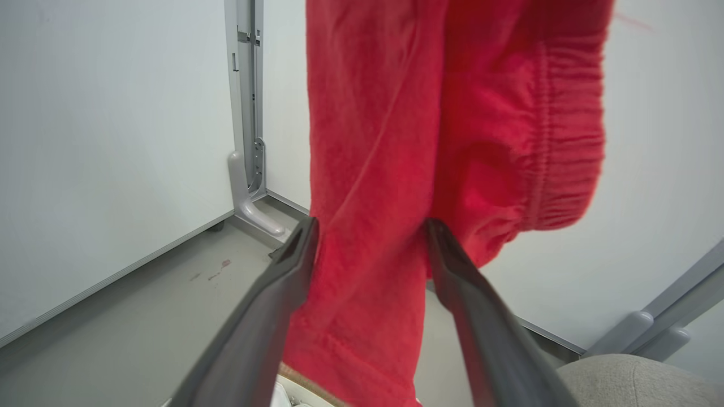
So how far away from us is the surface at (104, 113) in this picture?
16.0 in, roughly.

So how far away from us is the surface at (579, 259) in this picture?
20.8 in, roughly.

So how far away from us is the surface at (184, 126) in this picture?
20.8 in, roughly.

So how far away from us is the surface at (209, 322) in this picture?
22.7 in, roughly.

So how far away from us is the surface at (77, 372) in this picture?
17.8 in, roughly.

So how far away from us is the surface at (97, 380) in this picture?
17.7 in, roughly.

